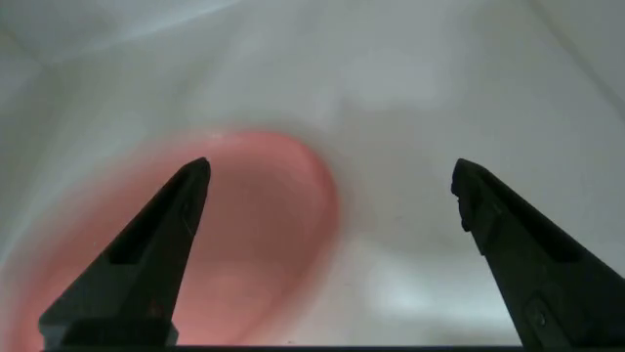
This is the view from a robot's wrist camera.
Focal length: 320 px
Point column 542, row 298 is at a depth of 75 millimetres.
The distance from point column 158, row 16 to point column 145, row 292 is 466 millimetres.
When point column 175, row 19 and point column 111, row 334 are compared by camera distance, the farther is point column 175, row 19.
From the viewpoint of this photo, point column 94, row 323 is 61 millimetres away.
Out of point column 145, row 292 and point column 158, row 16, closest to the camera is point column 145, row 292.
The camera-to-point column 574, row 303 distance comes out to 66 millimetres.
